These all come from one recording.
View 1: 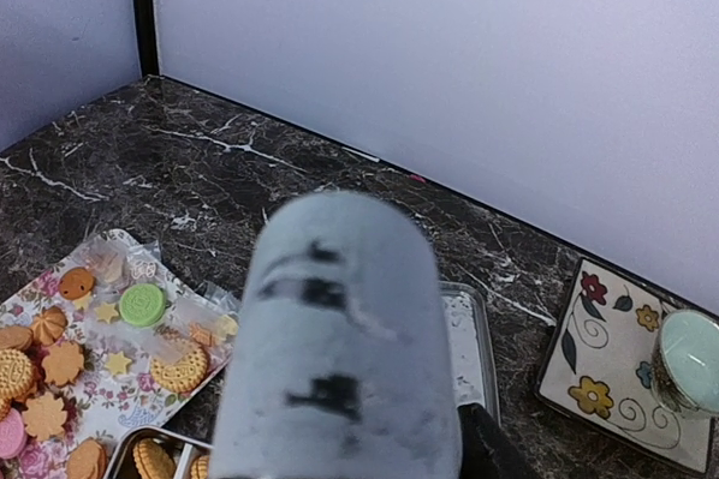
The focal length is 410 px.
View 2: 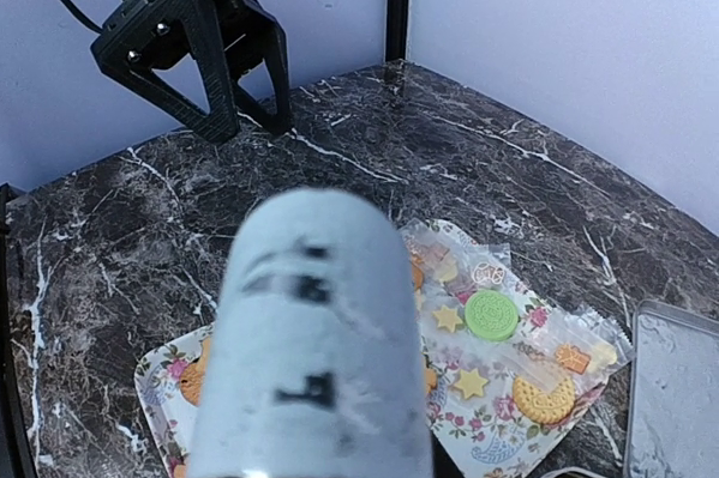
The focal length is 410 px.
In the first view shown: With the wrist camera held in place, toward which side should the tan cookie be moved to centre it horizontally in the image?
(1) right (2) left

1

